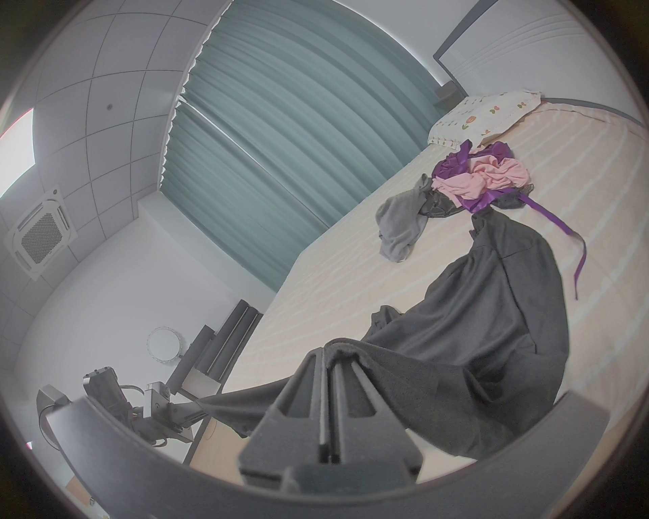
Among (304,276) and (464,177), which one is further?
(304,276)

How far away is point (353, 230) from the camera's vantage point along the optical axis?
3.255ft

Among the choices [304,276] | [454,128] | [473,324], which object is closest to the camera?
[473,324]

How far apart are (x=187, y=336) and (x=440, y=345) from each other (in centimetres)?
293.9

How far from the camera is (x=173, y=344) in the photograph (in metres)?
1.81

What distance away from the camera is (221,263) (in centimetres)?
254.0

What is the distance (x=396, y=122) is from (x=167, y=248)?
11.234ft

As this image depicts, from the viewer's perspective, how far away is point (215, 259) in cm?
249.7

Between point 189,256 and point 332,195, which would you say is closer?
point 332,195

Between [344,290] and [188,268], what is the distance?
2.86 meters

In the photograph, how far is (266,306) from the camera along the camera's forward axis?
8.915ft

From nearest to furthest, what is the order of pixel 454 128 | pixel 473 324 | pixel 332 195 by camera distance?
pixel 473 324, pixel 454 128, pixel 332 195

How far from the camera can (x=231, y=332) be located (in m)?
2.20

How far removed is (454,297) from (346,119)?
1591 millimetres

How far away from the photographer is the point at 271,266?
2592 millimetres

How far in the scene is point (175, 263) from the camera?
7.391 feet

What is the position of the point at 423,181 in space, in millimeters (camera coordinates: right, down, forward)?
(328, -256, 498)

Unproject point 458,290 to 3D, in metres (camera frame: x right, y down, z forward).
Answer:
(0.231, 0.052, 0.253)

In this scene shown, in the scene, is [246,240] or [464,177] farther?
[246,240]

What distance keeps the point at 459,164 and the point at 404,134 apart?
121.8 cm

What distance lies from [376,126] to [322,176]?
2.224ft

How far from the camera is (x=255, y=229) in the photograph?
2.22m

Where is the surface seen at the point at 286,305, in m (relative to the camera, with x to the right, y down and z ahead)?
(-0.223, 0.270, 1.001)
